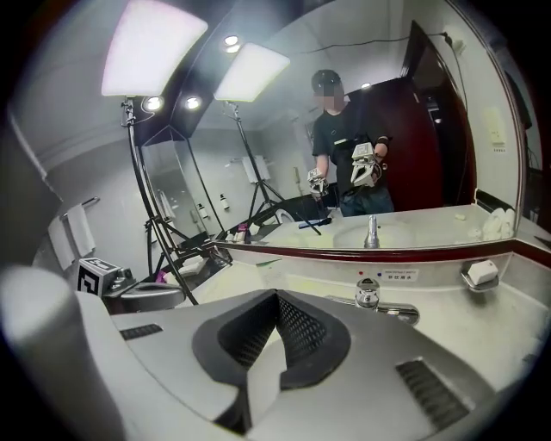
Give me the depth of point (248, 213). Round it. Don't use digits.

one hundred sixty centimetres

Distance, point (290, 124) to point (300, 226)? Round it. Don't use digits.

one hundred forty-nine centimetres

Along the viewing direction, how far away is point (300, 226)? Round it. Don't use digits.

ninety-eight centimetres

